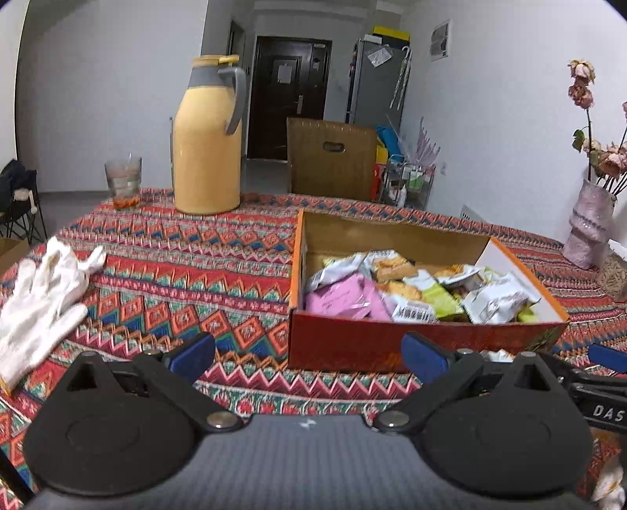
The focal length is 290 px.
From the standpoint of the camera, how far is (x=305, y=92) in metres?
4.099

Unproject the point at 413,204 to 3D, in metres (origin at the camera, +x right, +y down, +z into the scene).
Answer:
(0.792, -0.433, 2.107)

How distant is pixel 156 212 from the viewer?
53.0 centimetres

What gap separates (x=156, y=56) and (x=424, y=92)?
2449 millimetres

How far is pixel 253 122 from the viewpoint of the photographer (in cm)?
428.8

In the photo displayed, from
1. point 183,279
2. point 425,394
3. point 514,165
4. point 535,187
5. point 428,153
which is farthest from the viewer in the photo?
point 428,153

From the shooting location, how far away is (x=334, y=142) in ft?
3.678

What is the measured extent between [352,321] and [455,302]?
0.500 feet

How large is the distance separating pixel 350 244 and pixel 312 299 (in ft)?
0.512

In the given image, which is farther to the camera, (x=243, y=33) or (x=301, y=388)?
(x=243, y=33)

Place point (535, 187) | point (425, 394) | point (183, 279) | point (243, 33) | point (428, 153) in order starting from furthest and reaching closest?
point (243, 33) > point (428, 153) > point (535, 187) > point (183, 279) > point (425, 394)

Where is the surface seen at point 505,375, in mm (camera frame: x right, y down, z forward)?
(62, 36, 72)

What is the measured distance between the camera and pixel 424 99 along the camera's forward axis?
208.8 cm

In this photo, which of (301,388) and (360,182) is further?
(360,182)

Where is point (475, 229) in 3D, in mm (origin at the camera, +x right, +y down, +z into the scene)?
(419, -82, 651)

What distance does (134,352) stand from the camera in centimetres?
23.6

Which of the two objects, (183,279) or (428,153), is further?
(428,153)

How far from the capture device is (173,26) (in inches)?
70.70

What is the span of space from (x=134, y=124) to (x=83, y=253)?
2.672 metres

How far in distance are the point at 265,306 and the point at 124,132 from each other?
9.752ft

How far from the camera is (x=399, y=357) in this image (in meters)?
0.243

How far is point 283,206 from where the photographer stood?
1.986ft

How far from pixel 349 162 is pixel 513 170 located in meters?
0.779
